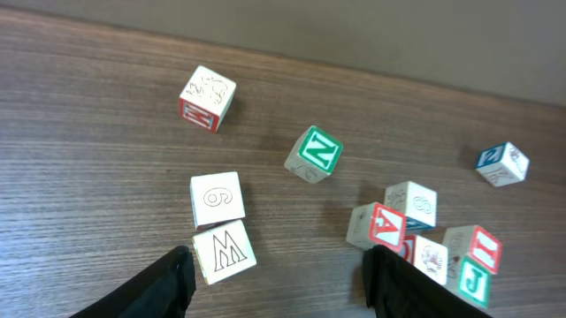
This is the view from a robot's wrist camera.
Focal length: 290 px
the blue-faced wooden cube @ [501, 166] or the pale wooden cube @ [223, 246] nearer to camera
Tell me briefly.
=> The pale wooden cube is closest.
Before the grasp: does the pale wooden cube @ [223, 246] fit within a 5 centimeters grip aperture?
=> Yes.
